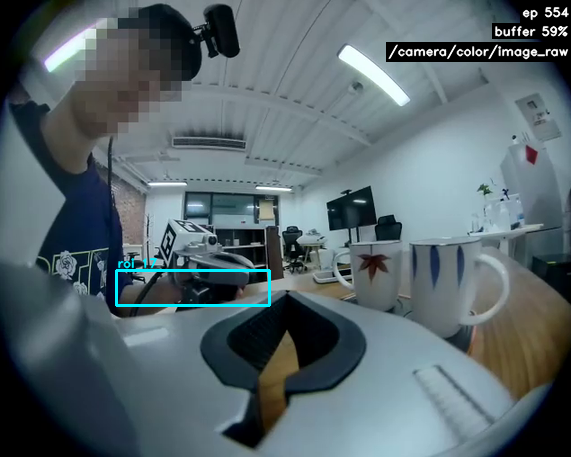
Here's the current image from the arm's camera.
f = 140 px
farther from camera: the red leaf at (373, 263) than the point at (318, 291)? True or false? False
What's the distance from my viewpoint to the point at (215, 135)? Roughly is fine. Looks like 2.2 m.
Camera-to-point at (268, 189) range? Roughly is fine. 4.5 m or so.
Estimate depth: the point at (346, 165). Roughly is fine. Maybe 3.1 m.
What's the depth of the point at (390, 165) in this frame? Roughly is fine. Roughly 2.1 m from the viewpoint.
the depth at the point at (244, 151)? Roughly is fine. About 2.4 m.
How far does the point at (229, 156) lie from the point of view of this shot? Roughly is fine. The camera is 2.5 m from the point at (229, 156).
